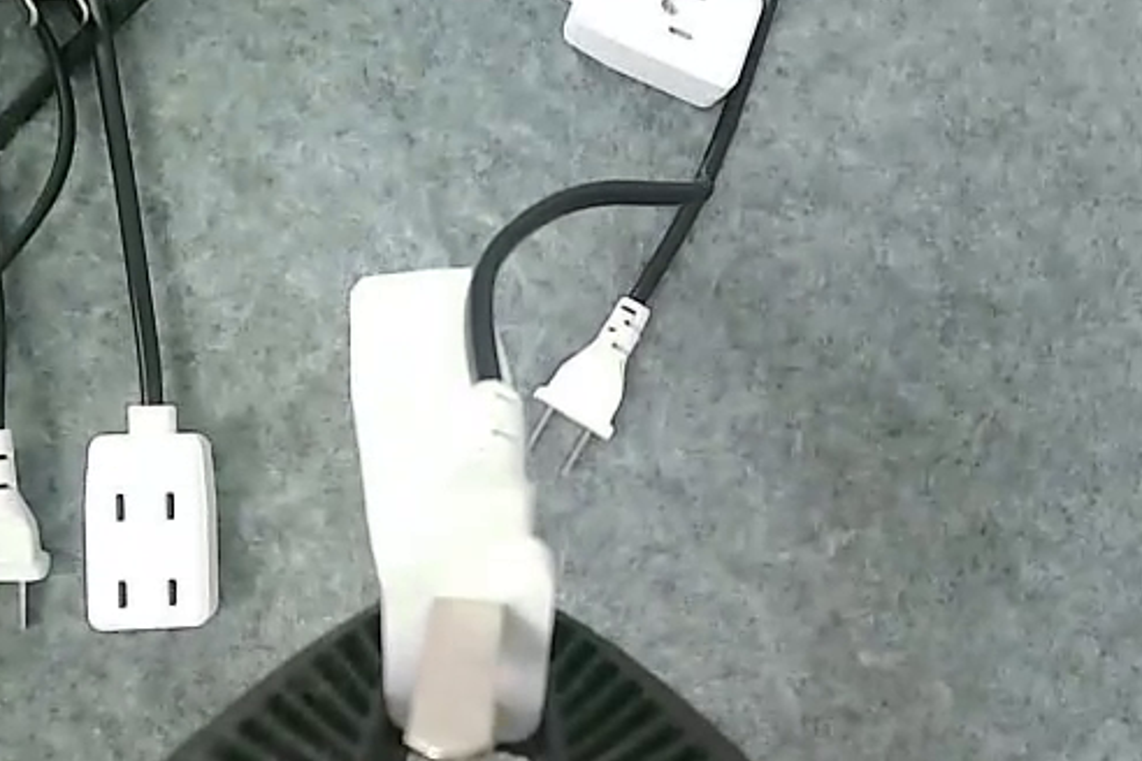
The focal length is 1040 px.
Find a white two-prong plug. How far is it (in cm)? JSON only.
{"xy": [586, 390], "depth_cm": 29.7}
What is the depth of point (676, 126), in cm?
31.4
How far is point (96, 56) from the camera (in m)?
0.278
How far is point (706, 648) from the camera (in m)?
0.309
